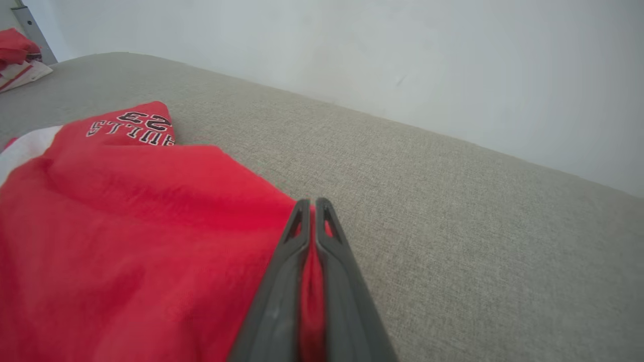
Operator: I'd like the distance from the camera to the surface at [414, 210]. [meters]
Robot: 0.192
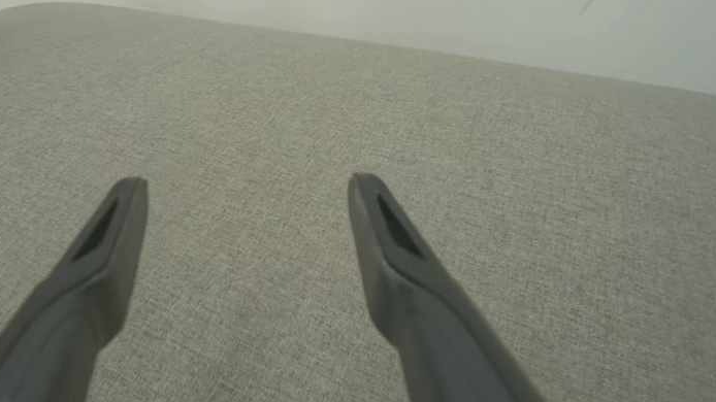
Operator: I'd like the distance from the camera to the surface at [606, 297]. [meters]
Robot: 0.197
